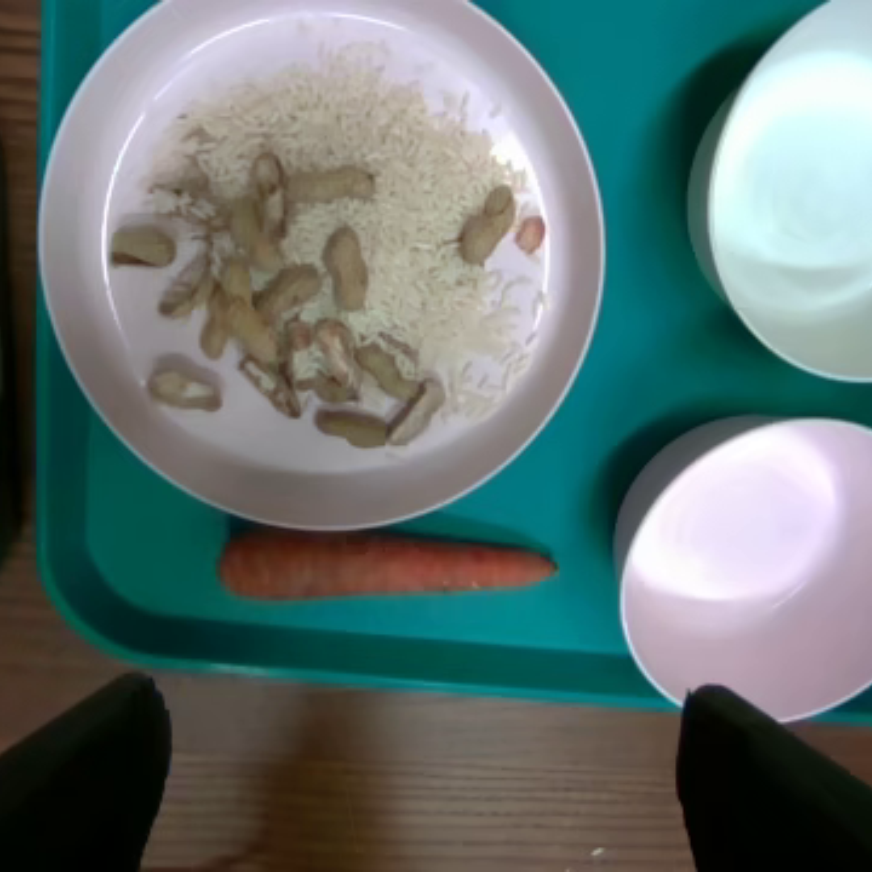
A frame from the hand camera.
Exercise: find the lateral displacement from the fingertips to the white bowl seen at (781, 519). Tell me briefly. Around 14.4cm right.
from the fingertips, is the orange carrot seen at (282, 565) under 12cm away
Answer yes or no. No
how far do the fingers have to go forward to get to the white bowl seen at (781, 519)
Tell me briefly. 20.1cm ahead.
